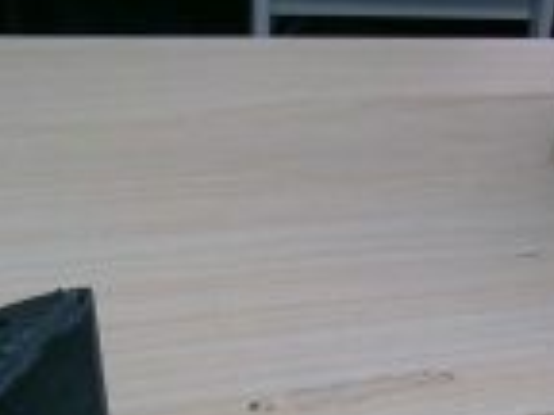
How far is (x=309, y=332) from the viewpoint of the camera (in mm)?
257

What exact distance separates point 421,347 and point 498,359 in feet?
0.077

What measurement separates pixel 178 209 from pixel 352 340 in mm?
105

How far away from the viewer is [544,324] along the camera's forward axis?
259mm

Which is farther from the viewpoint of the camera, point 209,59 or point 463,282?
point 209,59

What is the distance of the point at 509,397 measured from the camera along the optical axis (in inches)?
8.93

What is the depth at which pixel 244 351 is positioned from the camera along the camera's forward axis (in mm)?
250

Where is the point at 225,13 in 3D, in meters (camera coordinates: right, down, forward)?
(-0.118, -0.488, 2.212)

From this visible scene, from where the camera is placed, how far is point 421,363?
0.243m

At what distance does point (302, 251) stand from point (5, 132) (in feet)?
0.531

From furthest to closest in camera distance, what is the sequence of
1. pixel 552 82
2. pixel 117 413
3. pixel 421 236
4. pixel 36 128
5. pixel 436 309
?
pixel 552 82, pixel 36 128, pixel 421 236, pixel 436 309, pixel 117 413

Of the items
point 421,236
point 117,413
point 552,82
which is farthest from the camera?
point 552,82

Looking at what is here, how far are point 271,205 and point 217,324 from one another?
0.269 ft

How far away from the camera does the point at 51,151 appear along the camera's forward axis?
0.376 meters

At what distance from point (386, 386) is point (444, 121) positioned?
212mm

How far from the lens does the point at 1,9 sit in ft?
6.089

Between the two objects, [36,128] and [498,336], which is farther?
[36,128]

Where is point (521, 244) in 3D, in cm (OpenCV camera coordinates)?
(9.3, 1.4, 30.7)

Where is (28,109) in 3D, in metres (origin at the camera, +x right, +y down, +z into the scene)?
(-0.111, -0.044, 0.418)

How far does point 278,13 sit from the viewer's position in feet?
6.866

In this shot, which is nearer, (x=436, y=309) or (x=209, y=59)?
(x=436, y=309)

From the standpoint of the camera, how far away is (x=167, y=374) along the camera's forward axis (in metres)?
0.241

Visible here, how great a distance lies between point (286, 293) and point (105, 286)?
0.058m
